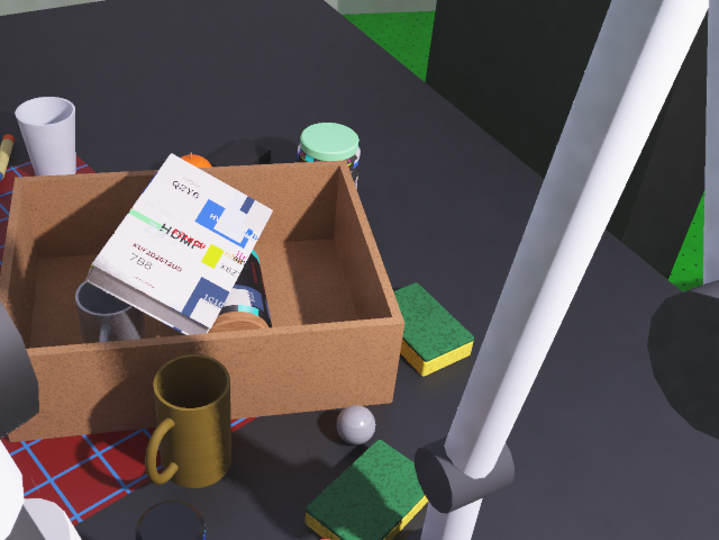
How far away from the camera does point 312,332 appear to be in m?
0.866

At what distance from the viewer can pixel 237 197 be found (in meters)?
1.003

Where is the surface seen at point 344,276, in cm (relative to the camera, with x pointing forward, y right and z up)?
(111.5, -2.0, -0.8)

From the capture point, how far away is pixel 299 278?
3.623 ft

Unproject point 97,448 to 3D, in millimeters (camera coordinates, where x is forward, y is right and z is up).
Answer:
(881, -266, -181)

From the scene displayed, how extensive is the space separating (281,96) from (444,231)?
1.393 ft

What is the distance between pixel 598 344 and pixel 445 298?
19.1cm

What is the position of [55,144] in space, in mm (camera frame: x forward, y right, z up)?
(1174, -412, 170)

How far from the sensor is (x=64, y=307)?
1.028 m

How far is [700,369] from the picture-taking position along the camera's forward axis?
31.0 centimetres

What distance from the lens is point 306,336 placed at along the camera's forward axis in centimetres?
86.9

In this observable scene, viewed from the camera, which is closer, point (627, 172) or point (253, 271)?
point (627, 172)

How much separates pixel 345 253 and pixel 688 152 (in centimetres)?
97.3

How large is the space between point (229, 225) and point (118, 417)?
0.240 metres

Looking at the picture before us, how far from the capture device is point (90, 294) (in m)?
0.947

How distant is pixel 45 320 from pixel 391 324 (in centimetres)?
41.8

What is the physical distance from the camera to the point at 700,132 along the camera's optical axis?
1.750 metres

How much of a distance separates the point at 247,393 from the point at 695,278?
5.440 feet

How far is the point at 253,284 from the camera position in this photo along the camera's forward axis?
0.974m
